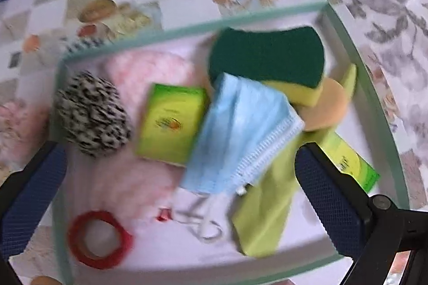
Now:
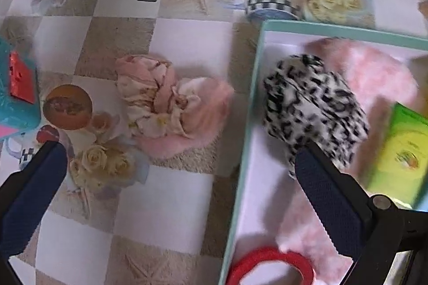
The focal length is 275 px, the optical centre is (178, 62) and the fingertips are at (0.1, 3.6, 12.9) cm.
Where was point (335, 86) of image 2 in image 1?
[91, 87]
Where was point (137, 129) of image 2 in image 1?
[5, 146]
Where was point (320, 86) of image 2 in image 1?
[78, 89]
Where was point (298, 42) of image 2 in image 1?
[92, 66]
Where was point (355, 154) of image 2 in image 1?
[131, 130]
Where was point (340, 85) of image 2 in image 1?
[96, 84]
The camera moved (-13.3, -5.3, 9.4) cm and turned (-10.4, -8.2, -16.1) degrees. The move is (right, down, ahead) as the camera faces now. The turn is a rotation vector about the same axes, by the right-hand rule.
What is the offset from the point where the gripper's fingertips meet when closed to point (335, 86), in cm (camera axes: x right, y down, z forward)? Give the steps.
In image 1: (91, 87)
Lens distortion: too large to triangulate
Estimated depth ≈ 14.4 cm
Right of the camera ≈ 9.3 cm
Down from the camera ≈ 1.4 cm
Offset = (right, down, depth) − fingertips = (9.3, 1.4, 14.4) − (0.1, 3.6, 12.9) = (9.2, -2.2, 1.5) cm
Between the fingers? no
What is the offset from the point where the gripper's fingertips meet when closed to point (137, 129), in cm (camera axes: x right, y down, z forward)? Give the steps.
In image 1: (5, 146)
Lens distortion: too large to triangulate
Estimated depth ≈ 18.3 cm
Right of the camera ≈ -2.8 cm
Down from the camera ≈ 4.6 cm
Offset = (right, down, depth) − fingertips = (-2.8, 4.6, 18.3) − (0.1, 3.6, 12.9) = (-2.9, 1.0, 5.4) cm
Between the fingers? no
